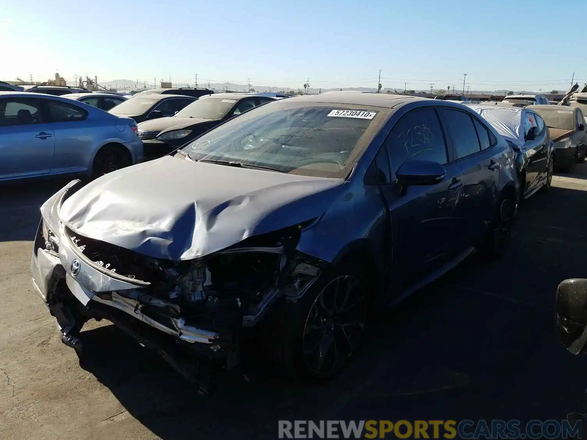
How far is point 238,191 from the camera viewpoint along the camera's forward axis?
3.21 metres

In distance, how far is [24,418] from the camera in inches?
117

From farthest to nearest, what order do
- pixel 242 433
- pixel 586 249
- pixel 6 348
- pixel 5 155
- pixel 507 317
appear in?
pixel 5 155
pixel 586 249
pixel 507 317
pixel 6 348
pixel 242 433

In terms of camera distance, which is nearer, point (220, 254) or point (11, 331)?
point (220, 254)

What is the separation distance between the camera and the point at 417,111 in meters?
4.39

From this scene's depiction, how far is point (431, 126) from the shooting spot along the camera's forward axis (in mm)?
4541

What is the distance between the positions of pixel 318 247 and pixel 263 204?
39 cm

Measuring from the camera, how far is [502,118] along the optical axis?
30.8ft

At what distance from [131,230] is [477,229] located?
11.5 feet

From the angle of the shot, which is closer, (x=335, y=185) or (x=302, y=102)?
(x=335, y=185)

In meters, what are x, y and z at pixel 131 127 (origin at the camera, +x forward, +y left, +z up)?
(9.40, 2.81, 1.59)

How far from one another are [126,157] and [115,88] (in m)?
59.8

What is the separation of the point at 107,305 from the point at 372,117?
229 centimetres

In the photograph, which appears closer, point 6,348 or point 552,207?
point 6,348

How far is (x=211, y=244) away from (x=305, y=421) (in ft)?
3.79

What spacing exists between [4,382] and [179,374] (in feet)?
3.48

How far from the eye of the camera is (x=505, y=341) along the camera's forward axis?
161 inches

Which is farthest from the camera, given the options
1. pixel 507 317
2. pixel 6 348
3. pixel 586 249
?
pixel 586 249

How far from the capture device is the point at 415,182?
12.0 feet

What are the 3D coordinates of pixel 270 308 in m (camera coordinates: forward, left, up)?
(2.94, 0.12, -0.48)

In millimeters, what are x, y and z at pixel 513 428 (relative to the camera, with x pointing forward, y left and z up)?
(3074, -1237, -1170)

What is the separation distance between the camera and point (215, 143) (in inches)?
173

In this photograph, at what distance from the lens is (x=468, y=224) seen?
4933 mm
